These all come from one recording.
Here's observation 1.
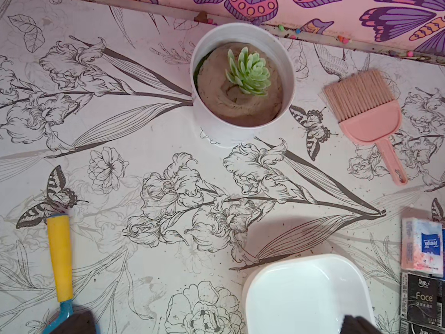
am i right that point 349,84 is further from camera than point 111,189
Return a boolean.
True
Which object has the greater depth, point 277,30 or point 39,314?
Point 277,30 lies farther out.
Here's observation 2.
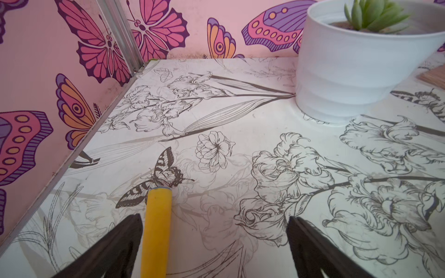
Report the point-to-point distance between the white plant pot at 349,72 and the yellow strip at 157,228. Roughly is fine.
Roughly 241 mm.
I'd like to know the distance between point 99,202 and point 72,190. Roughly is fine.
I get 46 mm.
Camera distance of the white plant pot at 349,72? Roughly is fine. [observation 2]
The white plant pot at 349,72 sits about 163 mm away.
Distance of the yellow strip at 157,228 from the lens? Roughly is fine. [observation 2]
Depth: 145 mm.
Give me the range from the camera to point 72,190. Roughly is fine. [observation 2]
198 mm, roughly.
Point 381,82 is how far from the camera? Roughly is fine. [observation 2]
About 162 mm.
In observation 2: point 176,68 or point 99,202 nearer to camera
That would be point 99,202.
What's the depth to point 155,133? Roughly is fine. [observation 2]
248 mm from the camera.
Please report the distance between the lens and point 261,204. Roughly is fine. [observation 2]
It's roughly 169 mm from the lens.
